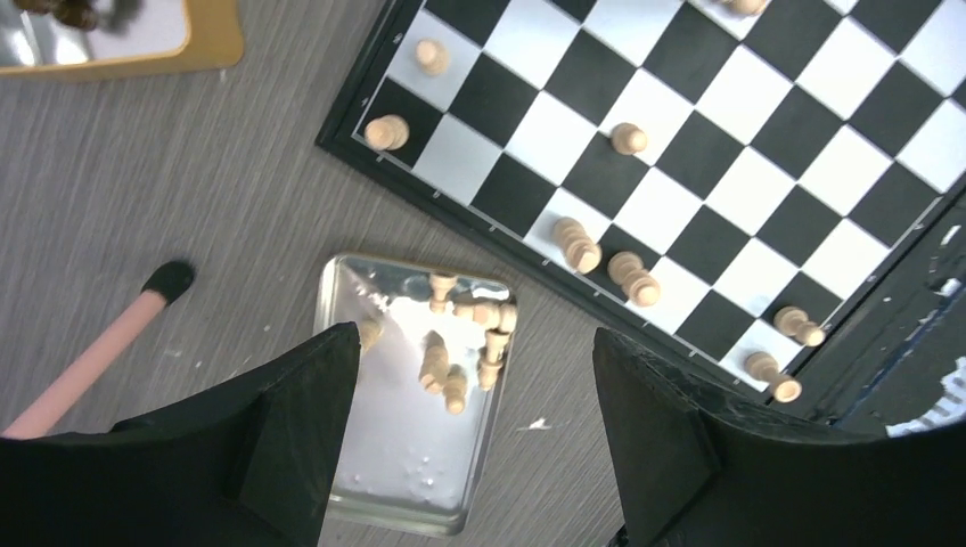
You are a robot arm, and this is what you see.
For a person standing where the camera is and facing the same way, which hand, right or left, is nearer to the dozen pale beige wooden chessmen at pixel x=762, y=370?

Right

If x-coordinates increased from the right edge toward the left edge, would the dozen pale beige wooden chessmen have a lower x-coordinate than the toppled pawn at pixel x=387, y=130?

Yes

